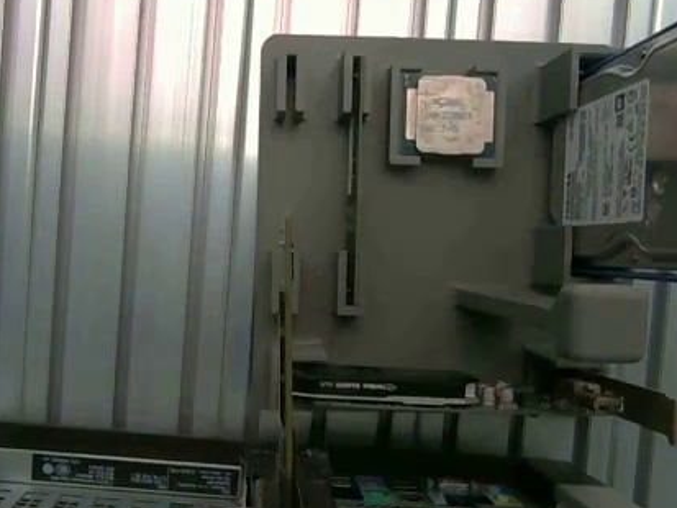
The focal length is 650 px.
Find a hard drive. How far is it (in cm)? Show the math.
Pixel: (664, 174)
Endpoints: (667, 30), (667, 269)
Size in the image = 269 − 30 = 239 px
Actual size ≈ 10.2 cm
Depth = focal length × actual size / size in the image = 650 × 10.2 / 239 = 27.7 cm
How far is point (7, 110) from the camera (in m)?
0.38
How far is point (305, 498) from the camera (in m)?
0.12
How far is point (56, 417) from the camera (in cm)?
38.3
